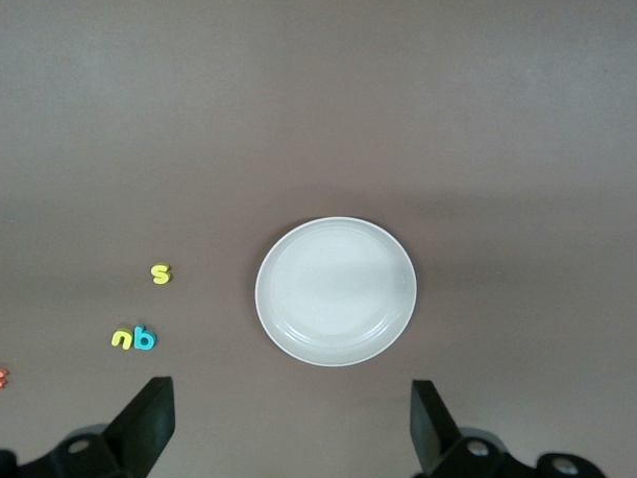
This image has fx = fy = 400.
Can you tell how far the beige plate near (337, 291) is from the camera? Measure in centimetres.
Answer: 51.3 cm
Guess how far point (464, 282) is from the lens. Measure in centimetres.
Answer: 51.9 cm
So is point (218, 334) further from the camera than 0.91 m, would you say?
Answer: no
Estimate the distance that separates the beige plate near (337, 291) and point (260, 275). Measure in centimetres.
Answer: 10.1 cm
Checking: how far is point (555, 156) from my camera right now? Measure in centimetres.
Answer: 48.1 cm
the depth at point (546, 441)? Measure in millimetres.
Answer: 592 mm
